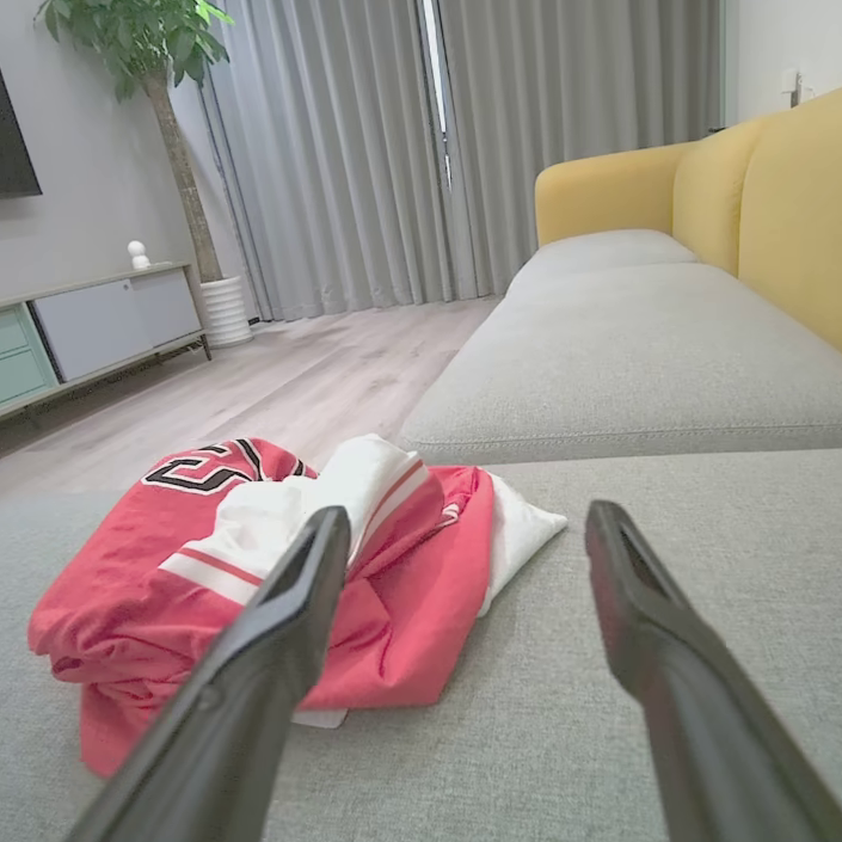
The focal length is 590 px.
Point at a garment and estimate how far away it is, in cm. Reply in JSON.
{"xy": [174, 563], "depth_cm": 25.3}
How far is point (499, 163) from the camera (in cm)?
333.3
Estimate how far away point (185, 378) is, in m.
2.76
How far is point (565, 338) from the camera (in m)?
0.85
